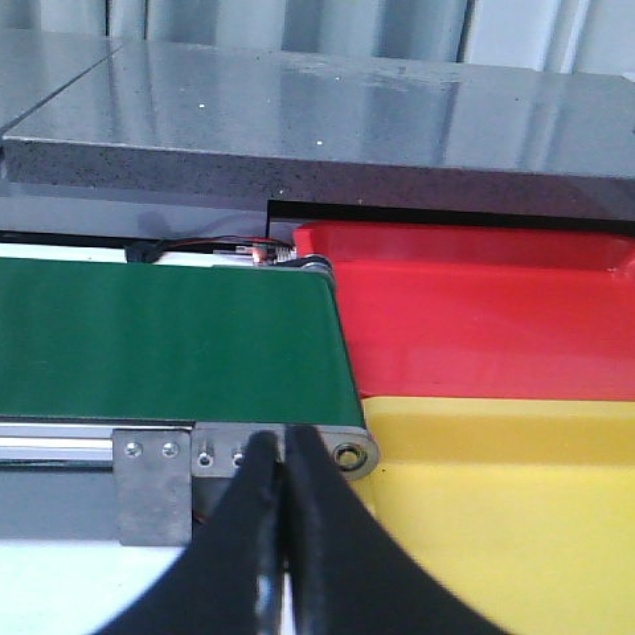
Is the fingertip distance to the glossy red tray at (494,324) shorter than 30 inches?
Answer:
Yes
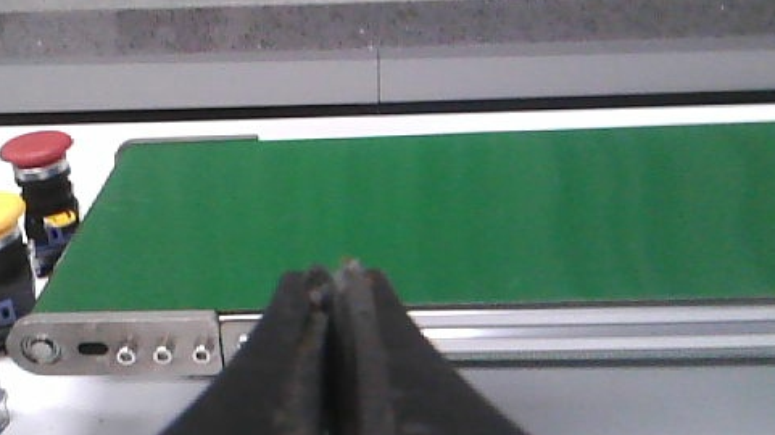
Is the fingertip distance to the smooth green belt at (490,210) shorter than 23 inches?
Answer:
Yes
